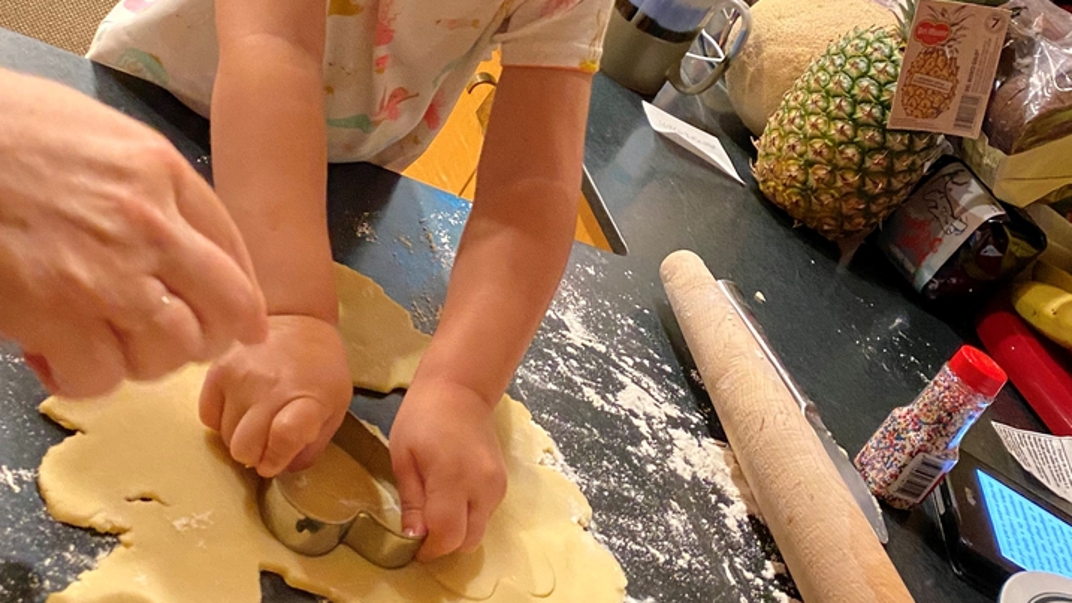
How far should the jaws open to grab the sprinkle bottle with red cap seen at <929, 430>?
4 cm.
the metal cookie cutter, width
7 cm.
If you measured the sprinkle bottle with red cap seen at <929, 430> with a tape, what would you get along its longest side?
10 cm.
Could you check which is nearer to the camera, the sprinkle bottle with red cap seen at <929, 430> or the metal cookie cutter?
The metal cookie cutter.
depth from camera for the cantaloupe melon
103 cm.
